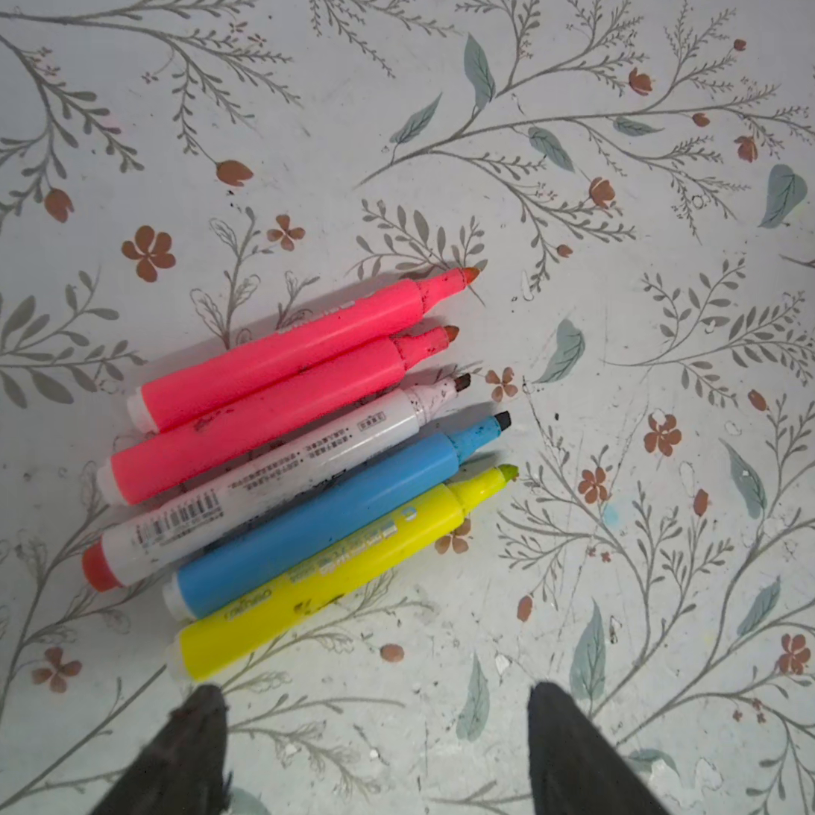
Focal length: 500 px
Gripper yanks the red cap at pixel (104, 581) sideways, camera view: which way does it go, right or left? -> right
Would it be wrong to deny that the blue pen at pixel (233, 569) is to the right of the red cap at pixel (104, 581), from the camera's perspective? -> yes
